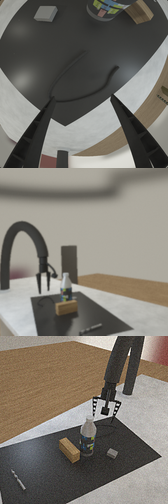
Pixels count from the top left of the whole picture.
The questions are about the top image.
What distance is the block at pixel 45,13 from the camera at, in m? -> 0.08m.
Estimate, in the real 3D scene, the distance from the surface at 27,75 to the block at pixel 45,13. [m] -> 0.14m.
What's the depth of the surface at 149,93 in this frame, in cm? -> 20cm.
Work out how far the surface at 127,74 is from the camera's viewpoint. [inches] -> 6in.
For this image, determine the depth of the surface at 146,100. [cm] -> 130cm.
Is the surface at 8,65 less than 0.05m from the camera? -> No.
